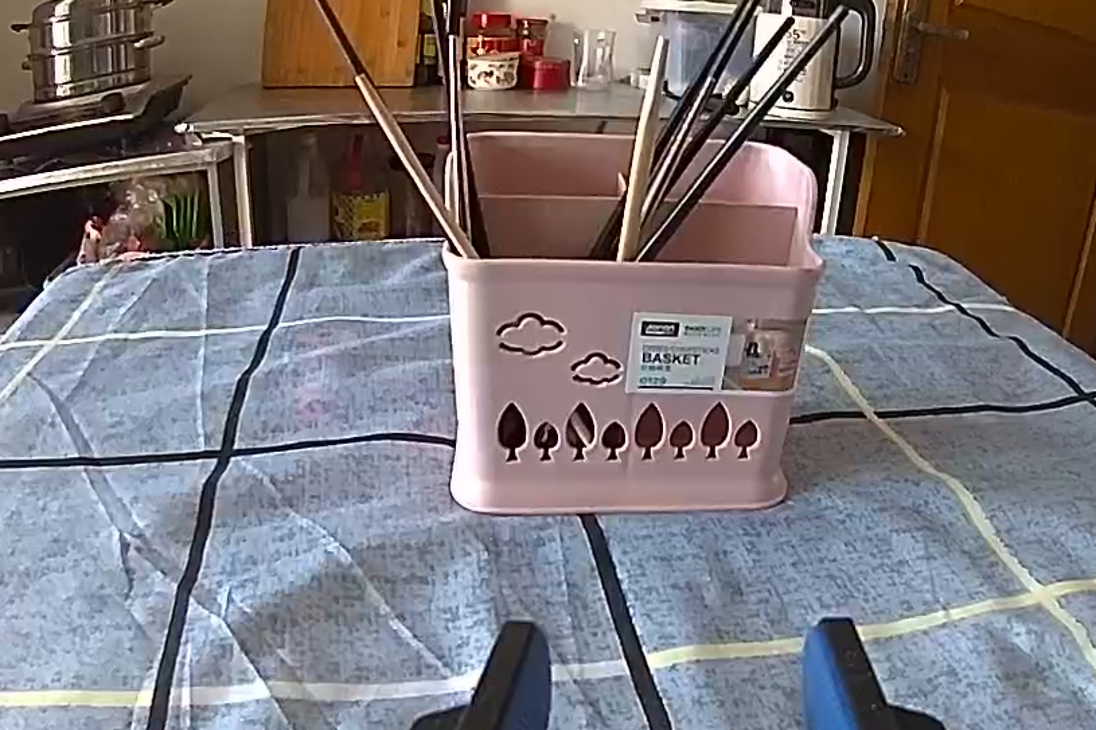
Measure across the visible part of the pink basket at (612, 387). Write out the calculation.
Physical size ~ 13.8 cm
Edges: (451, 322), (807, 322)
Size in pixels = 807 - 451 = 356 px
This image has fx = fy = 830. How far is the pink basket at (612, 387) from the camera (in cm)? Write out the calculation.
Distance = focal length * physical size / size in pixels = 830 * 13.8 / 356 = 32.2 cm
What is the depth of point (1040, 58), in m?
1.48
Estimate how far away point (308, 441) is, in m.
0.36
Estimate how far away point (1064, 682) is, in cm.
27.0
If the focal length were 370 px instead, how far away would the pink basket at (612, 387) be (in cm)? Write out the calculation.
Distance = focal length * physical size / size in pixels = 370 * 13.8 / 356 = 14.3 cm
